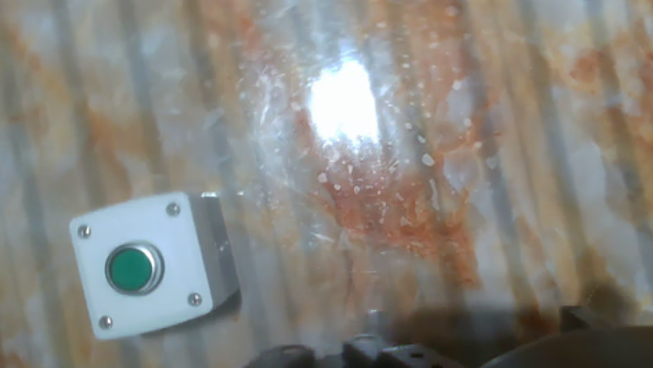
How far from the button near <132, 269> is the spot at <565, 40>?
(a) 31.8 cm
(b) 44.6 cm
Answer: (a)
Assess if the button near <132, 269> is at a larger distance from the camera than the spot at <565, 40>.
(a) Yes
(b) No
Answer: (b)
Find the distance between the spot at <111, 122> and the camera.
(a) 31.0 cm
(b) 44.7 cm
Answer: (b)
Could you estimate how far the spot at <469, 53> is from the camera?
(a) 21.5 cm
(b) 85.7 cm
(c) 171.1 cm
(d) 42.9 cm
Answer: (d)
